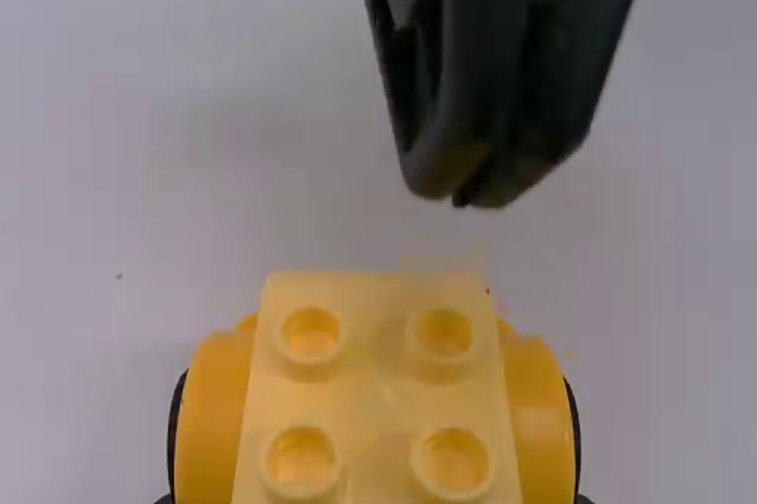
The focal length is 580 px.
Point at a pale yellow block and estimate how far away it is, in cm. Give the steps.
Location: (377, 442)
Edge pixels: (244, 412), (509, 416)
Span in pixels = sqrt((509 - 244)^2 + (416 - 412)^2) = 265 px
Actual span ≈ 3.2 cm
Depth = focal length * actual span / span in pixels = 580 * 3.2 / 265 = 7.0 cm
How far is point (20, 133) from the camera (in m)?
0.165
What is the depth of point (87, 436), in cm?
11.2
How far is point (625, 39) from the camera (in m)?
0.202
